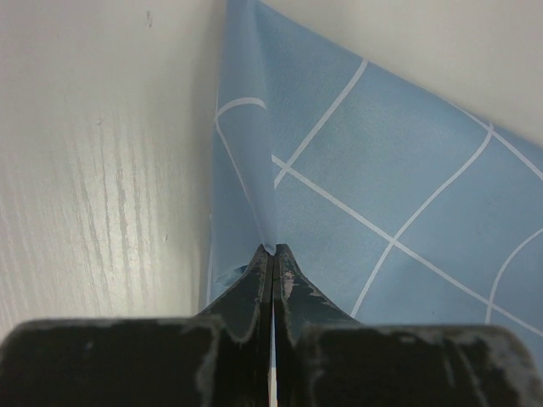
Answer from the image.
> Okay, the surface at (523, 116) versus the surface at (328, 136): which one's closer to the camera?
the surface at (328, 136)
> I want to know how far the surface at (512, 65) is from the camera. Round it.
21 cm
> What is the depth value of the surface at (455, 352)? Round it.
3 cm
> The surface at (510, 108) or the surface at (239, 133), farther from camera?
the surface at (510, 108)
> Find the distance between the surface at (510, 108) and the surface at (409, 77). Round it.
7 cm
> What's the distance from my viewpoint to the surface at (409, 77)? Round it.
20 cm
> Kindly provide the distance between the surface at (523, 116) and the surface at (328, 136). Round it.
13 cm
